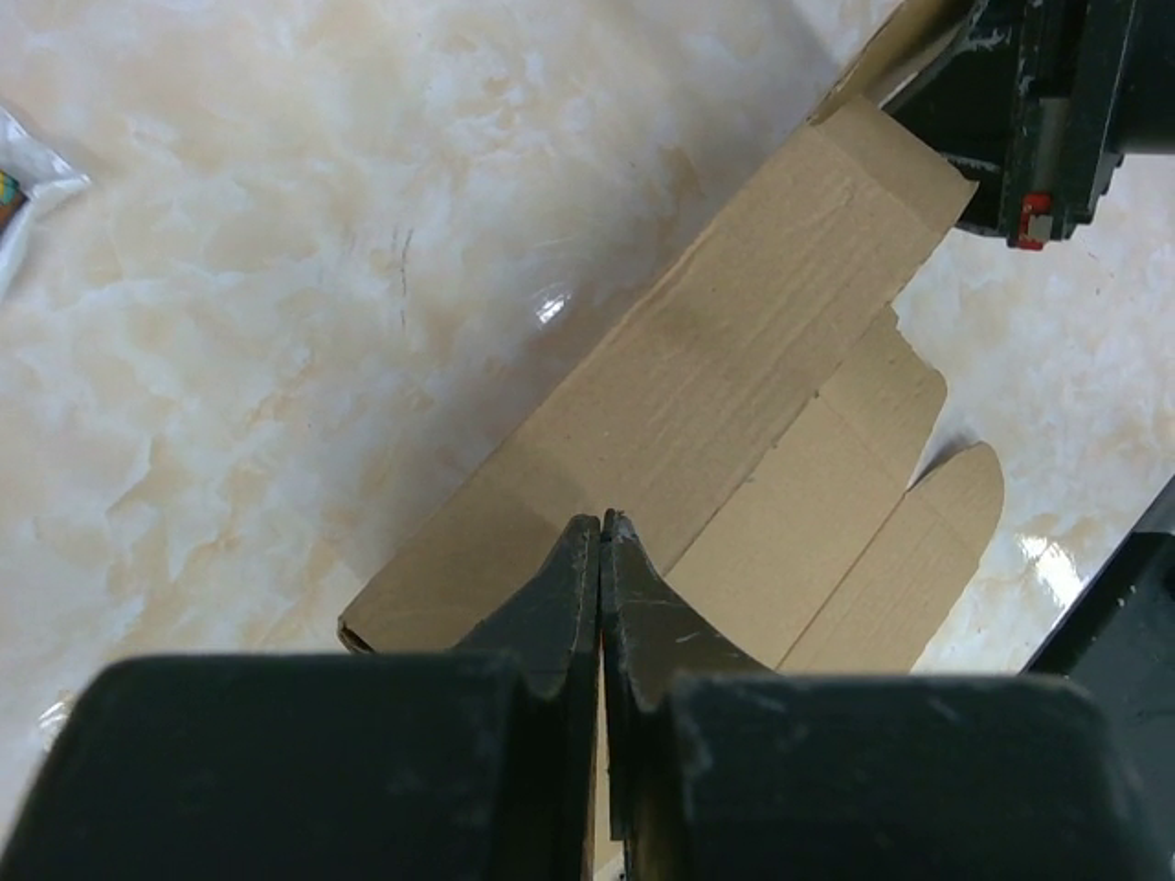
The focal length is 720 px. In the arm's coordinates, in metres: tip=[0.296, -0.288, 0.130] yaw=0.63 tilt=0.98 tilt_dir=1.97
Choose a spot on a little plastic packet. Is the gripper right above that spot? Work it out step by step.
Little plastic packet: pixel (46, 178)
Where the gripper would land: (503, 516)
Offset right in the image: about -0.134 m
Offset up in the image: about 0.096 m
Image right, in the arm's axes = (cos(yaw), sin(yaw)) = (cos(0.63), sin(0.63)) = (0.808, 0.589)
Image up, in the arm's axes = (-sin(yaw), cos(yaw)) = (-0.589, 0.808)
Move = offset right * image right + offset up * image up = -0.134 * (0.808, 0.589) + 0.096 * (-0.589, 0.808) = (-0.165, -0.001) m
New position = tip + move = (0.296, -0.288) + (-0.165, -0.001) = (0.131, -0.289) m
Distance to move = sqrt((-0.165)^2 + (-0.001)^2) = 0.165 m
Lined up (within 0.02 m)? 0.165 >= 0.02, so no
